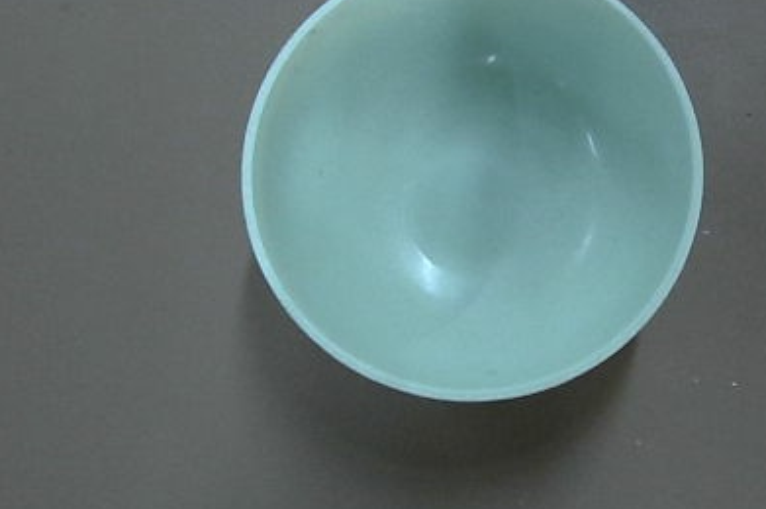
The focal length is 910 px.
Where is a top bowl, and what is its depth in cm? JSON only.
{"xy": [471, 147], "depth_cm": 31.9}
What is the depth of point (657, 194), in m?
0.283
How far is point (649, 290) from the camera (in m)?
0.264
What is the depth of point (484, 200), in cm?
31.6
